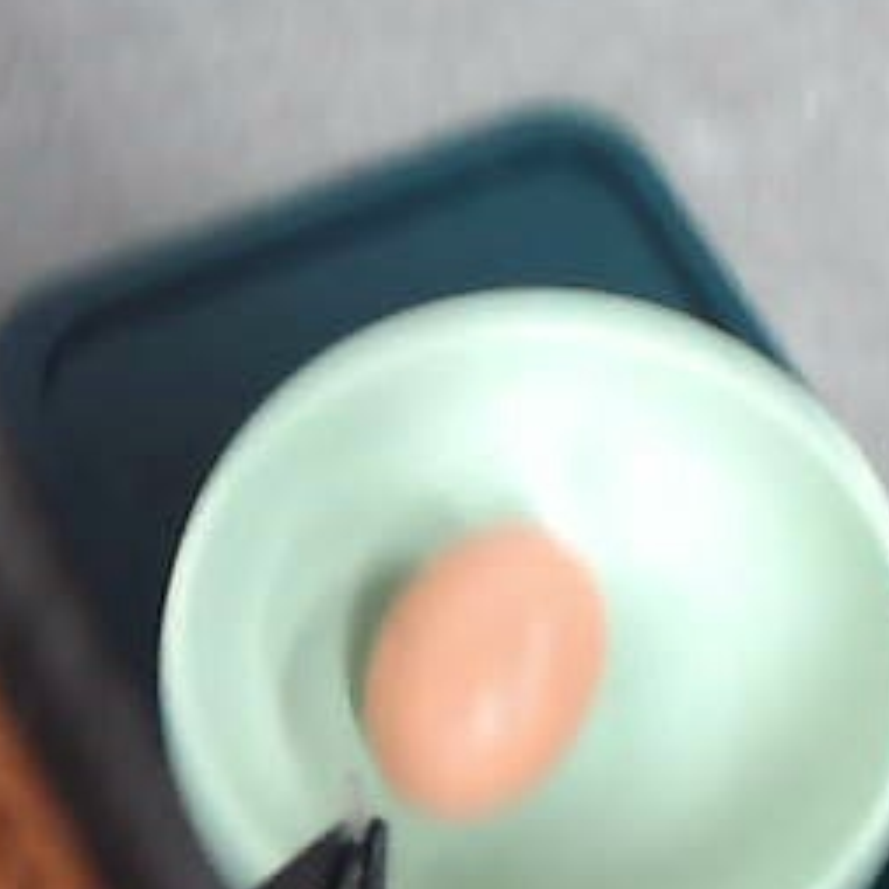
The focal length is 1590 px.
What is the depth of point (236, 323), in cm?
36.5
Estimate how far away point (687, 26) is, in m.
0.428
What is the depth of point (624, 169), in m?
0.397
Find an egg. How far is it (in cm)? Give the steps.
Pixel: (481, 677)
Edges: (420, 809), (546, 532)
Size in pixels = sqrt((546 - 420)**2 + (809 - 532)**2) = 304 px
Physical size ~ 6.2 cm
Distance from the camera = focal length * physical size / size in pixels = 1590 * 6.2 / 304 = 32.4 cm
